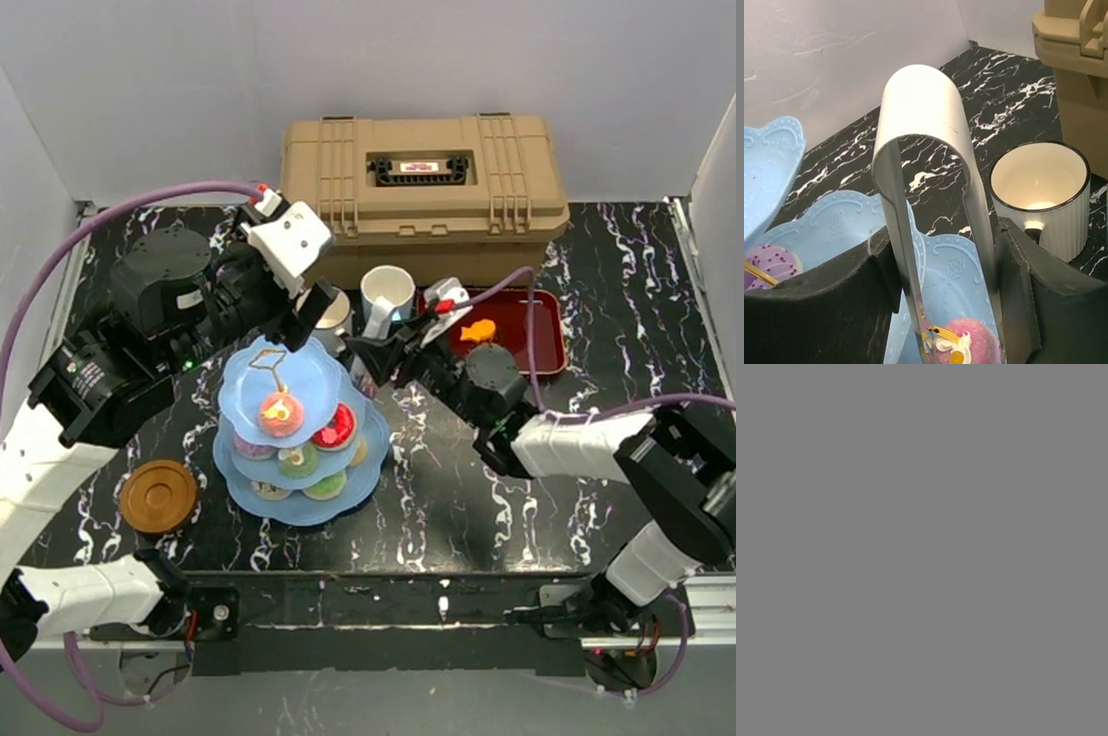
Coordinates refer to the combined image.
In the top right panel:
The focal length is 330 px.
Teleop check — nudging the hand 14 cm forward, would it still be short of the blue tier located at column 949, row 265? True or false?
false

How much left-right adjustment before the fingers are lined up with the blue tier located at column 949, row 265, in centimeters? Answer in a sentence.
The lateral offset of the blue tier located at column 949, row 265 from the gripper fingertips is 1.0 cm left.

